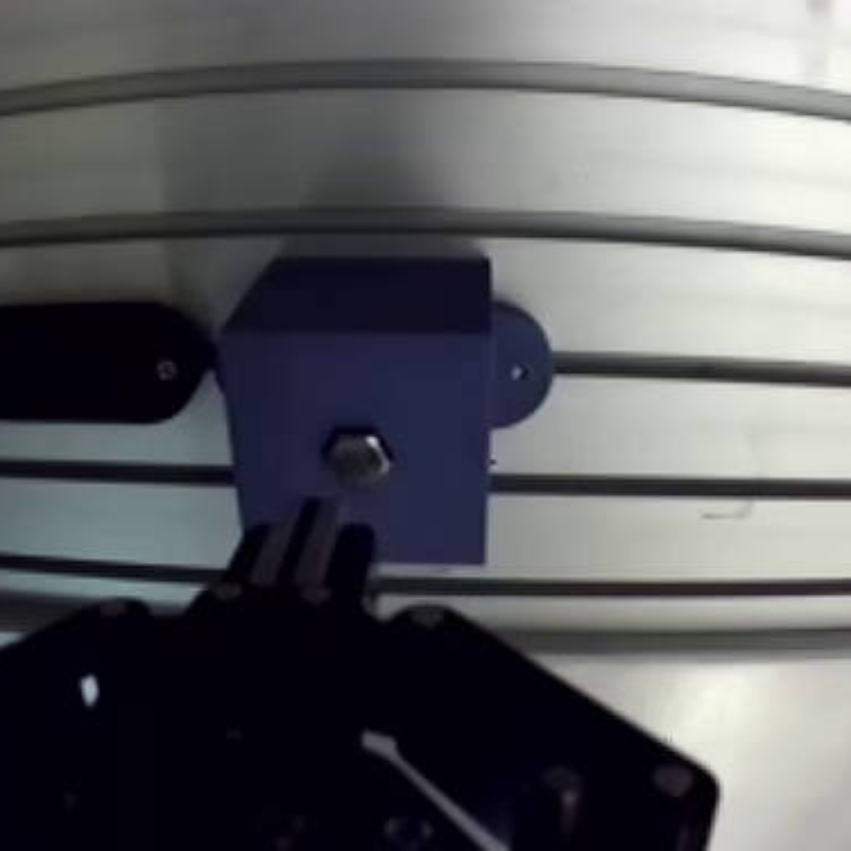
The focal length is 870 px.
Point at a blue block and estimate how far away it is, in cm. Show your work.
Pixel: (356, 349)
Edges: (229, 410), (490, 410)
Span in pixels = 490 - 229 = 261 px
Actual span ≈ 7.3 cm
Distance = focal length · actual span / span in pixels = 870 · 7.3 / 261 = 24.3 cm
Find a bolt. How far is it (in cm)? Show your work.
Pixel: (356, 453)
Edges: (324, 458), (390, 458)
Span in pixels = 390 - 324 = 66 px
Actual span ≈ 1.9 cm
Distance = focal length · actual span / span in pixels = 870 · 1.9 / 66 = 25.0 cm
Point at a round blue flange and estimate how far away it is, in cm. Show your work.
Pixel: (523, 356)
Edges: (522, 311), (522, 419)
Span in pixels = 419 - 311 = 108 px
Actual span ≈ 3.8 cm
Distance = focal length · actual span / span in pixels = 870 · 3.8 / 108 = 30.6 cm
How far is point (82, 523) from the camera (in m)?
0.34
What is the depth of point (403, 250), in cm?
28.7
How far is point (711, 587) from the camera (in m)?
0.36
